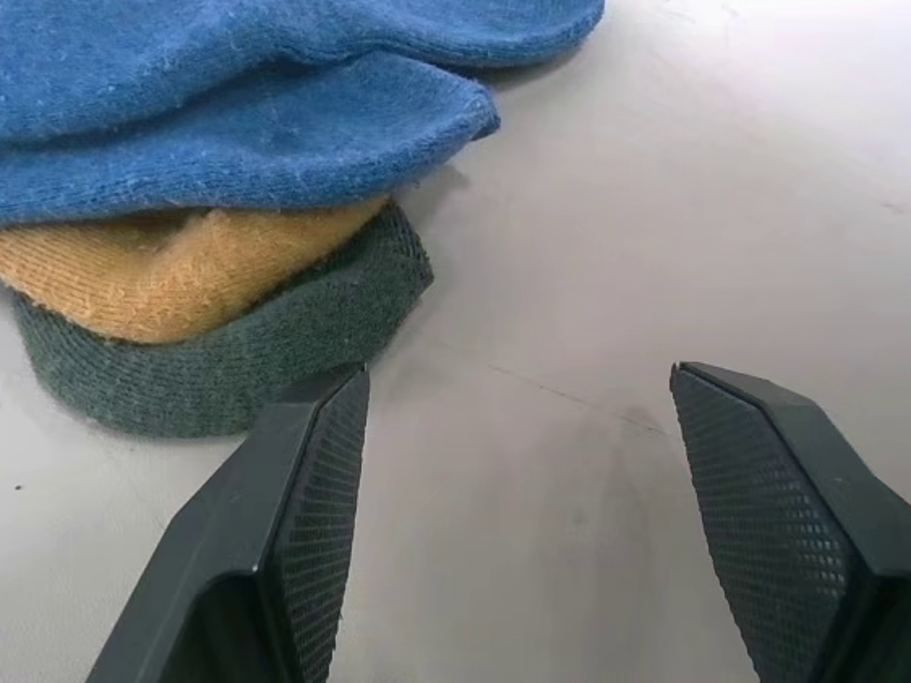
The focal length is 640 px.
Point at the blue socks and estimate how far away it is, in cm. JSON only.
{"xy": [235, 91], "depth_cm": 12.5}
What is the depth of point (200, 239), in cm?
10.5
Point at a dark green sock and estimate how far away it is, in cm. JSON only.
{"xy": [219, 351], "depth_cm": 10.6}
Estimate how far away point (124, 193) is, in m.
0.103
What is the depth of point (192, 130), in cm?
11.6
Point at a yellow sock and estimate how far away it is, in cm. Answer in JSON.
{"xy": [153, 262], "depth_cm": 10.7}
